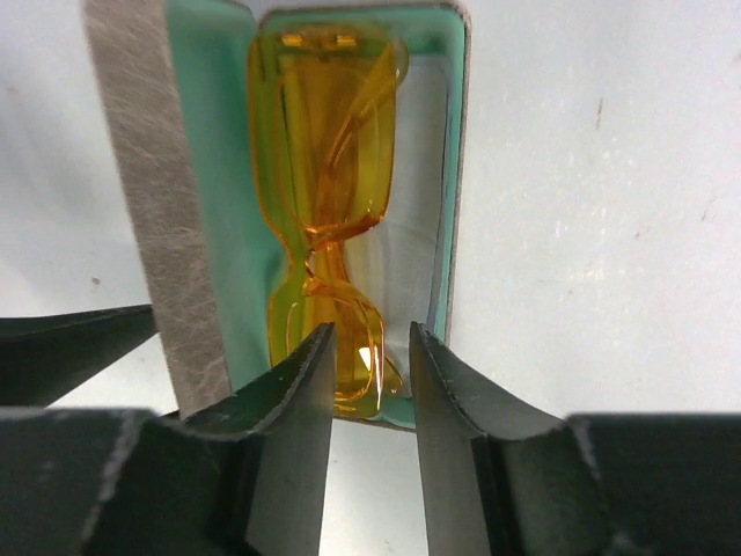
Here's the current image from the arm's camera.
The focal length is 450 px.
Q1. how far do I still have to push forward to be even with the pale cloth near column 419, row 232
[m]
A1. 0.042 m or so.

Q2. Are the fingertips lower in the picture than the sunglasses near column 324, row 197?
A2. Yes.

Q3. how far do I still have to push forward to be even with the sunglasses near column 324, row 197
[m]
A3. 0.042 m or so.

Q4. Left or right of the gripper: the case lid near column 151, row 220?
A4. Left!

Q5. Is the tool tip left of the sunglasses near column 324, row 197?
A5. No

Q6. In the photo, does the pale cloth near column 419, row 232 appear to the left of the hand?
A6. No

